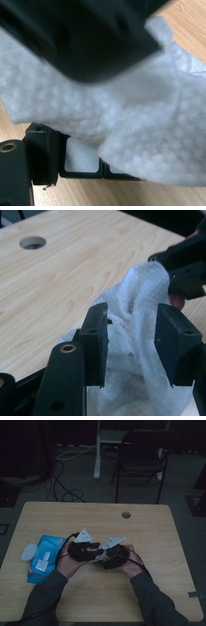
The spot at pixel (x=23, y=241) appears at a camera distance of 38.0cm.
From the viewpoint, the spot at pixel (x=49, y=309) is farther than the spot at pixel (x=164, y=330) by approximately 18.2cm.
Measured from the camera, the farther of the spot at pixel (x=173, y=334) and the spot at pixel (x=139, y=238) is the spot at pixel (x=139, y=238).
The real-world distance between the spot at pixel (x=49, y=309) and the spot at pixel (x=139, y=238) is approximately 26.4cm.
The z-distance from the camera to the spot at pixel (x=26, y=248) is 38.0cm.
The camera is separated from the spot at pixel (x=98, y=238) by 39.6cm.
